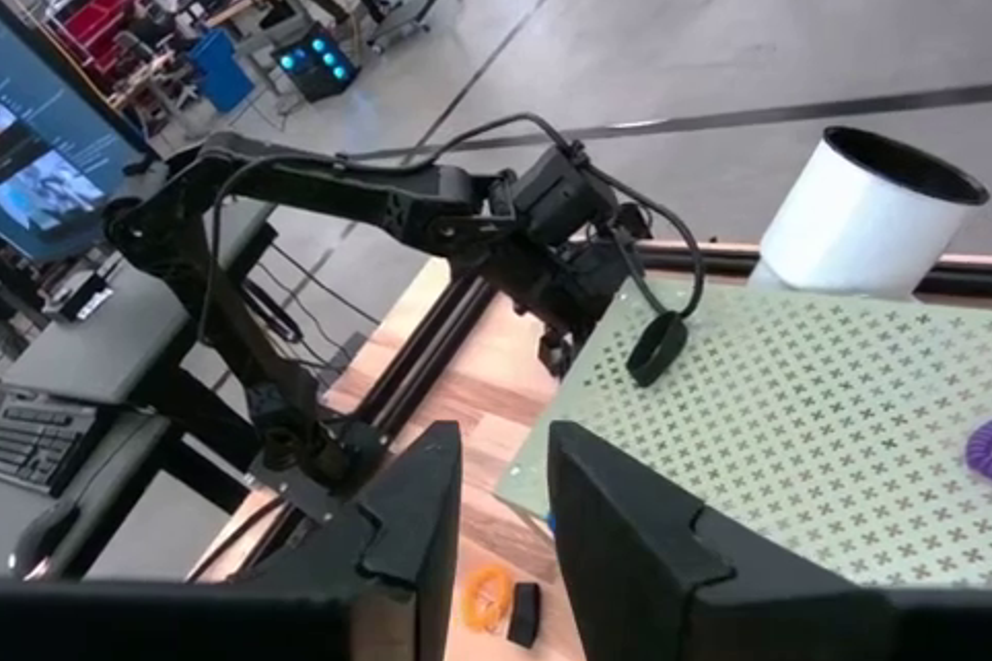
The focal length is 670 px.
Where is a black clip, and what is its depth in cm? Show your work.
Pixel: (661, 340)
Edge pixels: (631, 373), (682, 322)
Size in the image = √((682 − 631)² + (373 − 322)²) = 72 px
Physical size ≈ 5.3 cm
Distance = focal length × physical size / size in the image = 670 × 5.3 / 72 = 49.3 cm
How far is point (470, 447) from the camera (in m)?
0.736
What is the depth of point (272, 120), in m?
5.650
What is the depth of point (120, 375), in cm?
105.4
